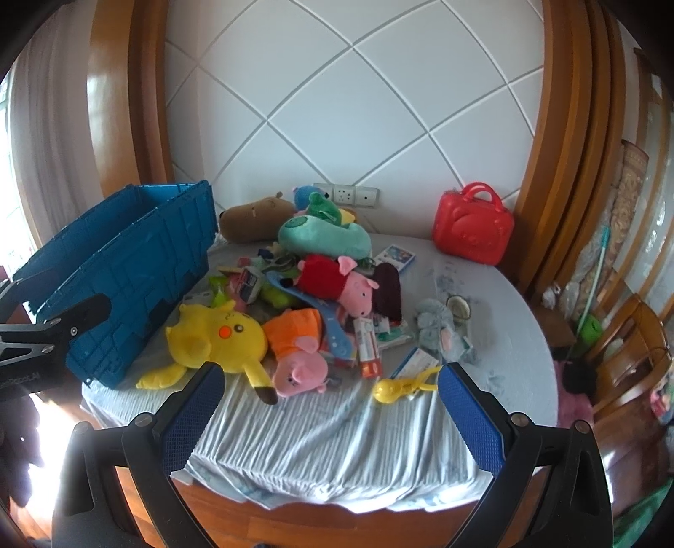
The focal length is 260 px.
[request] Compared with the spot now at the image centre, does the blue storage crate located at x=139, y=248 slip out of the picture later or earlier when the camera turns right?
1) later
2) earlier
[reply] 2)
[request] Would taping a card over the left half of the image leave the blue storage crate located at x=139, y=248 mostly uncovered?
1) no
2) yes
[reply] 1)
